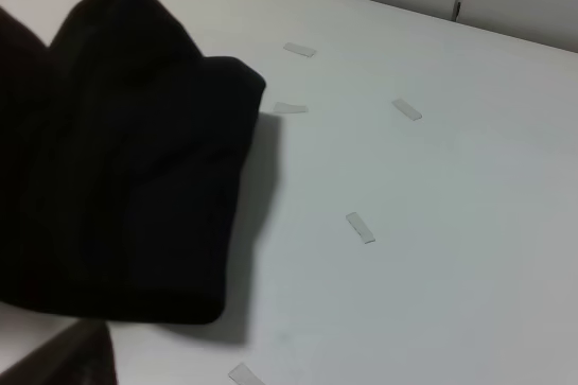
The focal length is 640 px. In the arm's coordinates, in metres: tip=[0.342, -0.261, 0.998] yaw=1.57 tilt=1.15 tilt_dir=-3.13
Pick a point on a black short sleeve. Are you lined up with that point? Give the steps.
Black short sleeve: pixel (118, 175)
Where the gripper would land if it went straight down: below the picture
Gap right in the picture ~ -0.148 m
Gap up in the picture ~ 0.253 m
Picture right, in the arm's axes = (cos(yaw), sin(yaw)) = (cos(1.57), sin(1.57)) = (0.001, 1.000)
Picture up, in the arm's axes = (-sin(yaw), cos(yaw)) = (-1.000, 0.001)
Move = gap right * picture right + gap up * picture up = -0.148 * (0.001, 1.000) + 0.253 * (-1.000, 0.001) = (-0.253, -0.148) m
New position = tip + move = (0.342, -0.261) + (-0.253, -0.148) = (0.089, -0.409) m
Length of the move = sqrt((-0.253)**2 + (-0.148)**2) = 0.293 m
Lined up (within 0.02 m)? 0.293 >= 0.02, so no
